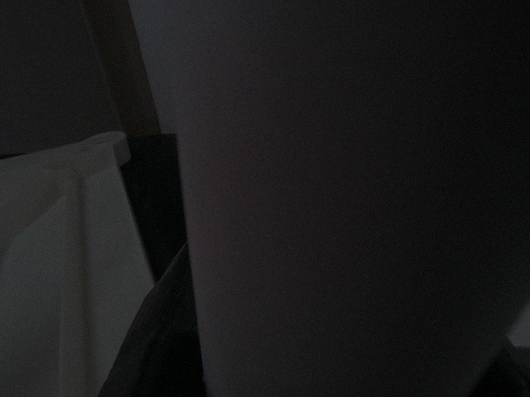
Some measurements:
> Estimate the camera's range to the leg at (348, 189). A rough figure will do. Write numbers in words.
five centimetres
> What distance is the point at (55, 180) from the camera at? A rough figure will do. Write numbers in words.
forty-one centimetres
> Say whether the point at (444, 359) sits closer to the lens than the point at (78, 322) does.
yes
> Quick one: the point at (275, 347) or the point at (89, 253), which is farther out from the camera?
the point at (89, 253)
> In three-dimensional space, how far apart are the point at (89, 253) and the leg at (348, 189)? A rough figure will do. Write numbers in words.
twenty-seven centimetres
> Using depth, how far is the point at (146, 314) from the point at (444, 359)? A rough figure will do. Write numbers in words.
six centimetres
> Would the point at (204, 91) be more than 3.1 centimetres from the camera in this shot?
yes
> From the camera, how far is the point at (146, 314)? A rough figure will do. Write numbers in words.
seven centimetres
